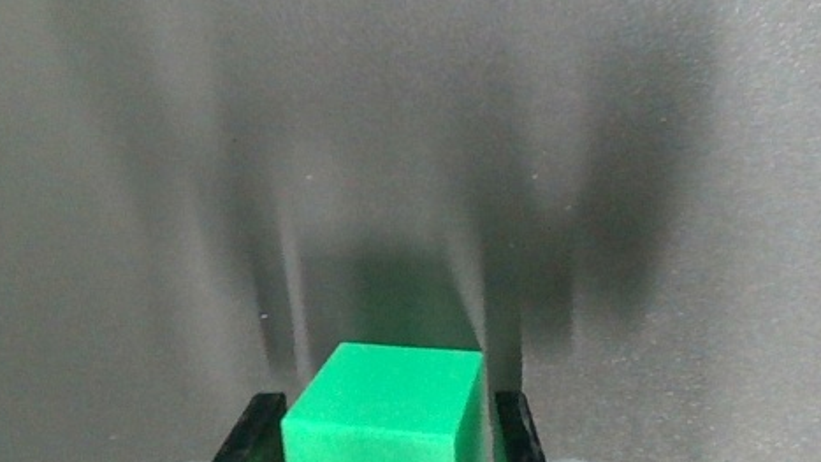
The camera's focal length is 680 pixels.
the green cube distance to camera ... 12.9 cm.
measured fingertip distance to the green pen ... Not in view.
